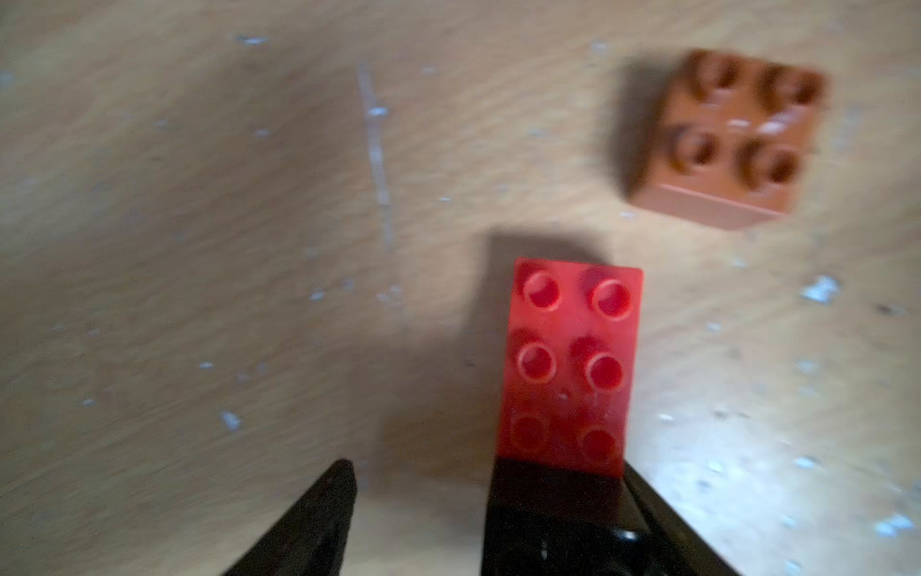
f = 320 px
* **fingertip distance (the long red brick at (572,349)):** 48 mm.
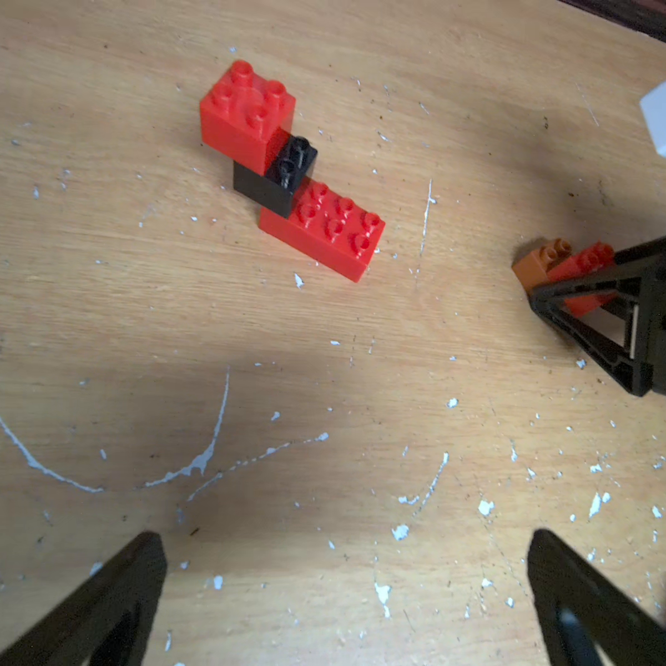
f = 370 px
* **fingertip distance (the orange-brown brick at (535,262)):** 211 mm.
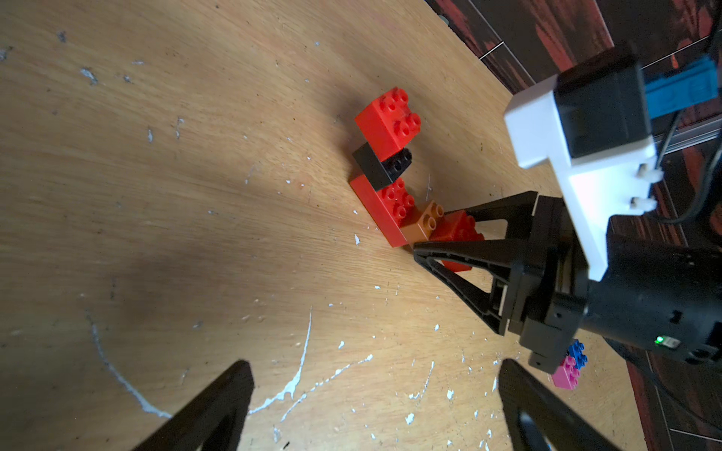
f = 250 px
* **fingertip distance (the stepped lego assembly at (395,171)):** 124 mm.
